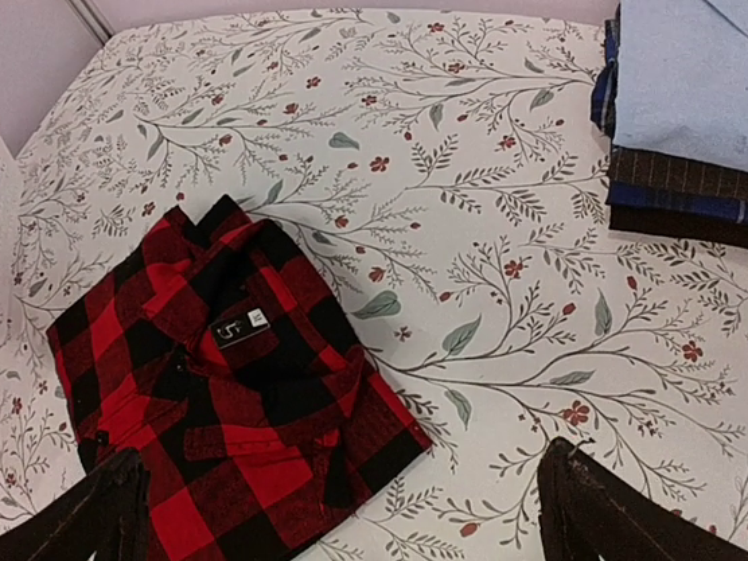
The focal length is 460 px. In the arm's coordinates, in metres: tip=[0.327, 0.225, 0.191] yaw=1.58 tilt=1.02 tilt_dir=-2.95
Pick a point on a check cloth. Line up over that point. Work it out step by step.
Check cloth: pixel (264, 436)
Spot straight below the gripper: (432, 482)
Offset right in the image ≈ -0.091 m
Offset up in the image ≈ 0.030 m
Image right, in the arm's axes = (cos(yaw), sin(yaw)) = (cos(1.58), sin(1.58)) = (-0.009, 1.000)
Image up, in the arm's axes = (-sin(yaw), cos(yaw)) = (-1.000, -0.009)
Move = offset right * image right + offset up * image up = -0.091 * (-0.009, 1.000) + 0.030 * (-1.000, -0.009) = (-0.029, -0.091) m
New position = tip + move = (0.327, 0.225) + (-0.029, -0.091) = (0.298, 0.134) m
Length of the move = sqrt((-0.029)^2 + (-0.091)^2) = 0.096 m
Lined up before the move (within 0.02 m)? 0.096 >= 0.02, so no
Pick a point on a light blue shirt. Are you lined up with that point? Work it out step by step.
Light blue shirt: pixel (692, 50)
Spot straight below the gripper: (432, 482)
Offset right in the image ≈ 0.213 m
Offset up in the image ≈ 0.206 m
Image right, in the arm's axes = (cos(yaw), sin(yaw)) = (cos(1.58), sin(1.58)) = (-0.009, 1.000)
Image up, in the arm's axes = (-sin(yaw), cos(yaw)) = (-1.000, -0.009)
Move = offset right * image right + offset up * image up = 0.213 * (-0.009, 1.000) + 0.206 * (-1.000, -0.009) = (-0.208, 0.211) m
New position = tip + move = (0.327, 0.225) + (-0.208, 0.211) = (0.119, 0.436) m
Length of the move = sqrt((-0.208)^2 + 0.211^2) = 0.296 m
Lined up (within 0.02 m)? 0.296 >= 0.02, so no
